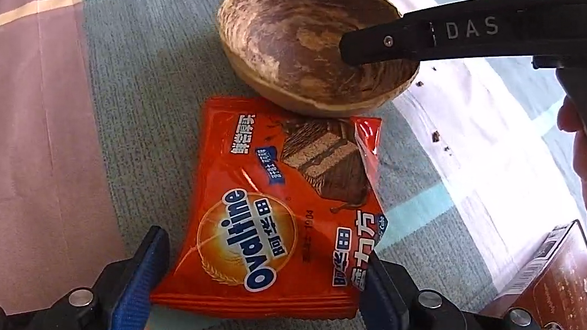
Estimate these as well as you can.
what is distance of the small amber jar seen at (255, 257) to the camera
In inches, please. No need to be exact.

small amber jar not visible

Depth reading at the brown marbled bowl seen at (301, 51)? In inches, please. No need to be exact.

7 inches

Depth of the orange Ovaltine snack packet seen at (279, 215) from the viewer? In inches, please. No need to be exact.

4 inches

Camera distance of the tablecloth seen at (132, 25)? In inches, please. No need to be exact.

7 inches

